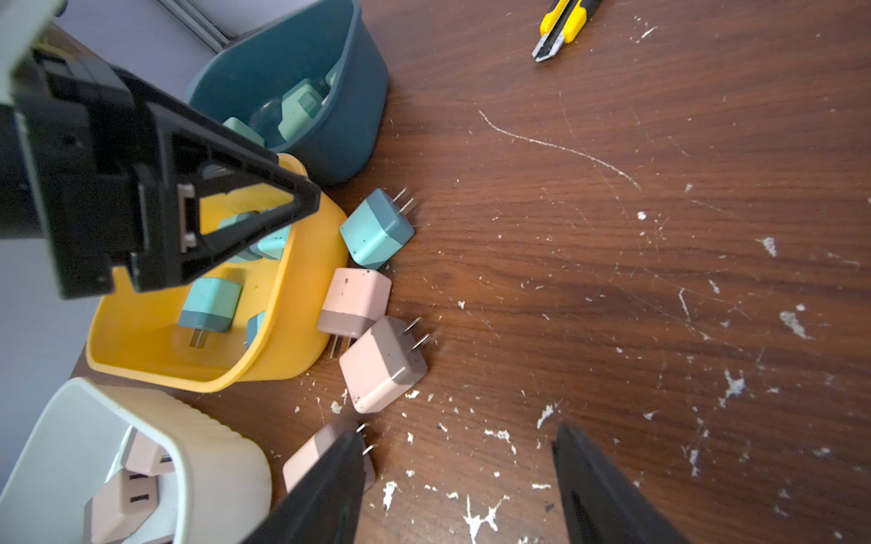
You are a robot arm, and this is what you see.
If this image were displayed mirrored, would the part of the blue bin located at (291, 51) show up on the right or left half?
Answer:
Right
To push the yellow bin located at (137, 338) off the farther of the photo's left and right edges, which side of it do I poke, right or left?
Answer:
Left
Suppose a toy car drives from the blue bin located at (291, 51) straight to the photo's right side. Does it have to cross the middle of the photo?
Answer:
Yes
